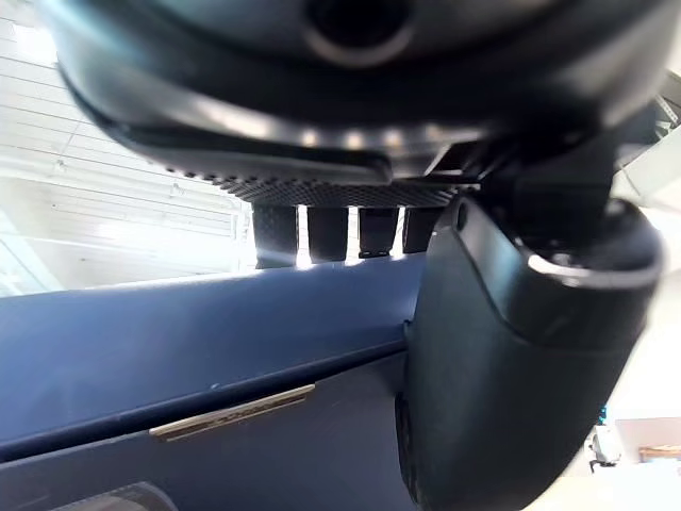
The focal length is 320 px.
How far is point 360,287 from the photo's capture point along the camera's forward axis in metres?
0.092

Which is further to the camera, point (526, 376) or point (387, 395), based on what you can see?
point (387, 395)

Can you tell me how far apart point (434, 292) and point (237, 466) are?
0.070 metres

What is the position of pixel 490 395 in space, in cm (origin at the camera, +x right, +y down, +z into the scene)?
(2.2, 2.0, 5.1)

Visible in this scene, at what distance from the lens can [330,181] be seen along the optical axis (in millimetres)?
60

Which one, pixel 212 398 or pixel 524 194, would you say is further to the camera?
pixel 212 398

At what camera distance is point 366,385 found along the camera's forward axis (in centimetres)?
8.1

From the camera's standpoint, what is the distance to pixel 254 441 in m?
0.081

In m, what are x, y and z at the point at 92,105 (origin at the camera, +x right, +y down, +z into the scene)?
(-0.039, -0.025, 0.047)

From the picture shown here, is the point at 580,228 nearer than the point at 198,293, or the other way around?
the point at 580,228

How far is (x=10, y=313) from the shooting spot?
0.070 m

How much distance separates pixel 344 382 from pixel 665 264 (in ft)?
0.210

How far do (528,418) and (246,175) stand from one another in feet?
0.208

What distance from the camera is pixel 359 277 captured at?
9.3 centimetres

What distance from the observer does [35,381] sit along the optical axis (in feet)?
0.217

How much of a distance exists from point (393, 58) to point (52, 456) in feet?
0.313

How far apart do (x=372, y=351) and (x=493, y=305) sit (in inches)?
1.60

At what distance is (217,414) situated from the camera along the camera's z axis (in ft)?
0.230

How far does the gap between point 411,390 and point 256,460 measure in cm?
4.7

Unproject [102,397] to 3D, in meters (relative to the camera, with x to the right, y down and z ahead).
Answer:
(-0.053, 0.027, 0.067)

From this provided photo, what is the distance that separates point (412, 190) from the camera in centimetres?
6.9
